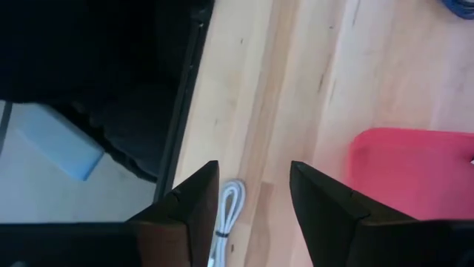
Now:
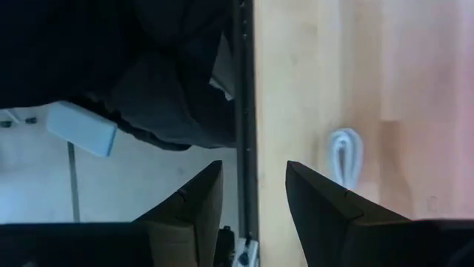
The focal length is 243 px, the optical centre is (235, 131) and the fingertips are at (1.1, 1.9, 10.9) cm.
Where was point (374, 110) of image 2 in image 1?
[259, 173]
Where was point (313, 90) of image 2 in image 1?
[223, 148]
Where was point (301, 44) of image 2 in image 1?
[223, 111]
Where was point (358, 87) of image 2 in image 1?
[253, 154]
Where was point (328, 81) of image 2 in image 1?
[234, 144]
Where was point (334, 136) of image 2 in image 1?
[227, 184]
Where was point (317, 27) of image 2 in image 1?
[237, 101]
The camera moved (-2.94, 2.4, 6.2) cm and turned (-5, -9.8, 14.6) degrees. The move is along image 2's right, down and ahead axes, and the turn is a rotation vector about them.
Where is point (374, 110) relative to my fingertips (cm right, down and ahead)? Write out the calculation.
Same point in image 1: (259, 173)
Lens distortion: small
Without the rotation = (259, 173) rotated by (5, 9.8, -14.6) degrees = (309, 140)
Parallax in x = 309 - 374 = -65 px
Pixels from centre = 309 - 235 = 74 px
Depth = (focal length * move right - pixels from centre * move ahead) / parallax = (243 * (-2.94) - 74 * 6.2) / (-65) = (-714.42 - 458.8) / (-65) = -1173.22 / (-65) = 18.0 cm
Right of the camera = (x - centre x) * depth / focal length = (374 - 235) * 18.0 / 243 = 10.3 cm
Down from the camera = (y - centre y) * depth / focal length = (110 - 131) * 18.0 / 243 = -1.6 cm
Offset = (right, down, depth) - fingertips = (10.3, -1.6, 18.0) - (1.1, 1.9, 10.9) = (9.2, -3.5, 7.1) cm
Would the fingertips close on that exact spot? no
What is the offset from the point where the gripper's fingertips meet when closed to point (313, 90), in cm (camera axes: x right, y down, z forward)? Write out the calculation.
Same point in image 1: (223, 148)
Lens distortion: small
Without the rotation = (223, 148) rotated by (5, 9.8, -14.6) degrees = (266, 124)
Parallax in x = 266 - 313 = -47 px
Pixels from centre = 266 - 235 = 31 px
Depth = (focal length * move right - pixels from centre * move ahead) / parallax = (243 * (-2.94) - 31 * 6.2) / (-47) = (-714.42 - 192.2) / (-47) = -906.62 / (-47) = 19.3 cm
Right of the camera = (x - centre x) * depth / focal length = (313 - 235) * 19.3 / 243 = 6.2 cm
Down from the camera = (y - centre y) * depth / focal length = (90 - 131) * 19.3 / 243 = -3.3 cm
Offset = (right, down, depth) - fingertips = (6.2, -3.3, 19.3) - (1.1, 1.9, 10.9) = (5.1, -5.2, 8.4) cm
Would the fingertips close on that exact spot? no
